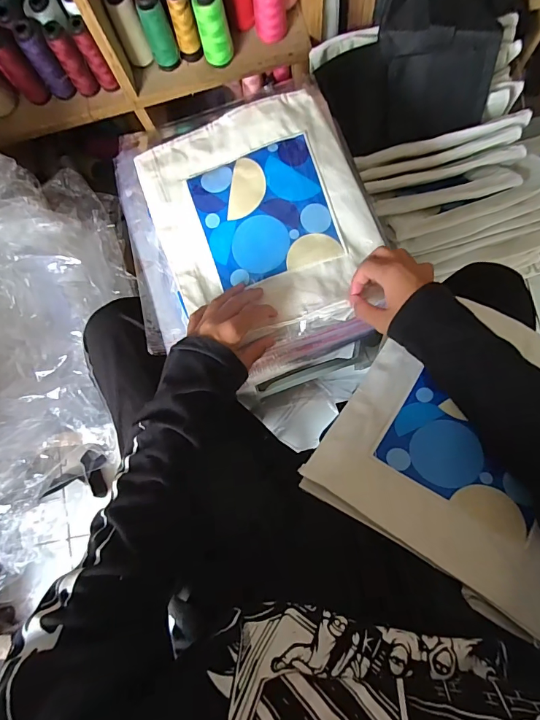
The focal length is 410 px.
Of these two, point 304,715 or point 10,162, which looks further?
point 10,162

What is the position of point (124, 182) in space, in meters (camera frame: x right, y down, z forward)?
(-0.193, -0.236, 0.545)

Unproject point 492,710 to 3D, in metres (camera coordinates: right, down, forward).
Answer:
(0.119, 0.187, 0.214)

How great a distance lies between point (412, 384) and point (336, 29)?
683 mm

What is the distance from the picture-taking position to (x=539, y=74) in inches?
38.92

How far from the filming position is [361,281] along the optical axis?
0.441 meters

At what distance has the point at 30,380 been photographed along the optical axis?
2.057ft

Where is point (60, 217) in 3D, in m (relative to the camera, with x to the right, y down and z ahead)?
(-0.348, -0.238, 0.684)

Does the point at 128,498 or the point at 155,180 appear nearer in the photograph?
the point at 128,498

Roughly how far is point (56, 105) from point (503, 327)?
837mm

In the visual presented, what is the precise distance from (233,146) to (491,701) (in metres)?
0.556

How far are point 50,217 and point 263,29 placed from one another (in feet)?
1.561

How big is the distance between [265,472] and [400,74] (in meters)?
0.632

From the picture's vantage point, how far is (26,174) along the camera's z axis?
2.239 feet

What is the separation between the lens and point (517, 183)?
0.666 m

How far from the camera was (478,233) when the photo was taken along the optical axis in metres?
0.712

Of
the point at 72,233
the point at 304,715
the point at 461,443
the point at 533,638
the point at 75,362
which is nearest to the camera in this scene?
the point at 304,715

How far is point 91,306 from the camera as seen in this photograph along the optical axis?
2.107ft

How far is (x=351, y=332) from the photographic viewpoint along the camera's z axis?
1.653 feet

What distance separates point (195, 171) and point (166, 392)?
29.1 cm

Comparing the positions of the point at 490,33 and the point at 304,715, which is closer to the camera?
the point at 304,715

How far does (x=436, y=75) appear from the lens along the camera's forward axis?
2.092 ft

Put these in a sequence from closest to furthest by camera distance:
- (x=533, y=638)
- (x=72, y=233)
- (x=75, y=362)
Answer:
(x=533, y=638) < (x=75, y=362) < (x=72, y=233)
